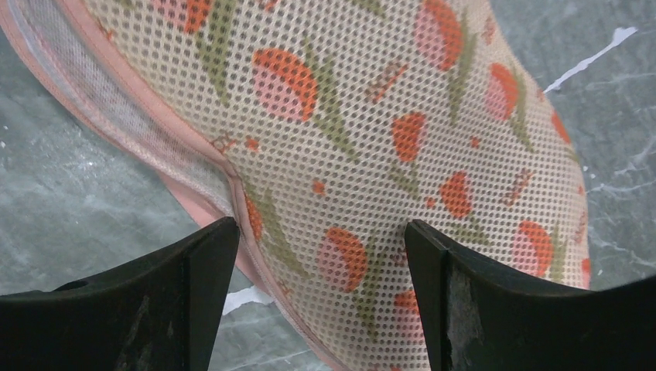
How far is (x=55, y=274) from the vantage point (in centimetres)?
15.8

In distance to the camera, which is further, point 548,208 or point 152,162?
point 548,208

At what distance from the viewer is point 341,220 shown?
140 mm

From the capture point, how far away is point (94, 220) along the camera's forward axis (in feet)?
0.519

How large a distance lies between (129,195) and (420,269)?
0.138 meters

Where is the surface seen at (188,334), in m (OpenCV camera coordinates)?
(-0.043, 0.044, 0.097)

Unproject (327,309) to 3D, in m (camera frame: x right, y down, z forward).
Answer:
(-0.003, 0.055, 0.146)

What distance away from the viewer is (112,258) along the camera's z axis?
164 mm

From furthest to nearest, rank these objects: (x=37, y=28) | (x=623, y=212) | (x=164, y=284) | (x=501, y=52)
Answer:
1. (x=623, y=212)
2. (x=501, y=52)
3. (x=37, y=28)
4. (x=164, y=284)

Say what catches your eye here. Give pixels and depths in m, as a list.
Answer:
- pouch [371, 131]: 0.134 m

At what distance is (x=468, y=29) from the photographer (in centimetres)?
14.1

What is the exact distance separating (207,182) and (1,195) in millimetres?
93

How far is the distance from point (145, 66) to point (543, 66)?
22.4 centimetres

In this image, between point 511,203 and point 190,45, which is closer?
point 190,45

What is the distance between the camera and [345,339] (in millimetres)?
148

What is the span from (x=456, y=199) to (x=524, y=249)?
0.047 metres

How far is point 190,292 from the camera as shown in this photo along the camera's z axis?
0.327 feet

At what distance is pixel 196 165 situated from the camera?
13.7 centimetres
